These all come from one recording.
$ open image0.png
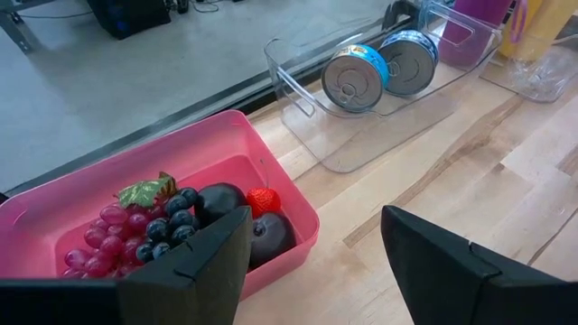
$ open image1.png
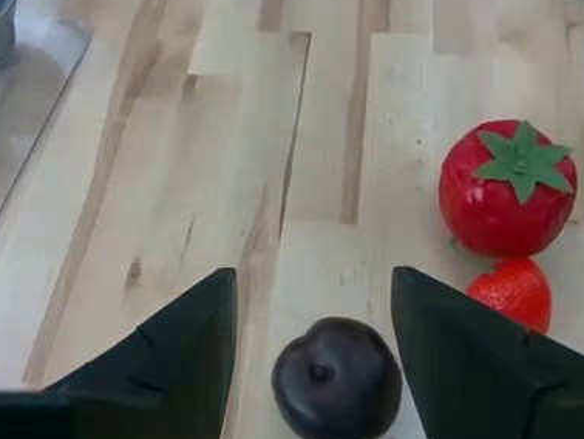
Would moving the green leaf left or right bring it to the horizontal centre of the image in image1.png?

Left

